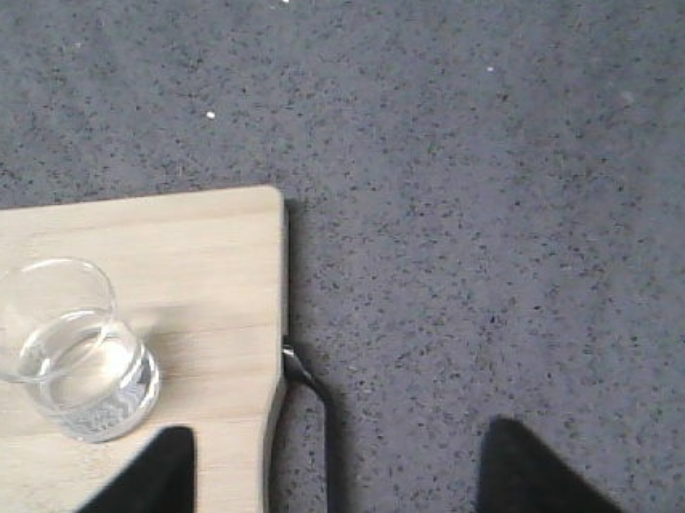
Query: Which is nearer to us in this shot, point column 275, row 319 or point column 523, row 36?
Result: Point column 275, row 319 and point column 523, row 36 differ in depth, and the closer of them is point column 275, row 319.
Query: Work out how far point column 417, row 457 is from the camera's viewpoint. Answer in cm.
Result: The distance between the lens and point column 417, row 457 is 30.7 cm.
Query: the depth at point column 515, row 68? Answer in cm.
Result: The image puts point column 515, row 68 at a depth of 43.0 cm.
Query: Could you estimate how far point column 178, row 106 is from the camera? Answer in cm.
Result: From the viewpoint of this photo, point column 178, row 106 is 44.1 cm away.
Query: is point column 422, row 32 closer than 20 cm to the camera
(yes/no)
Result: no
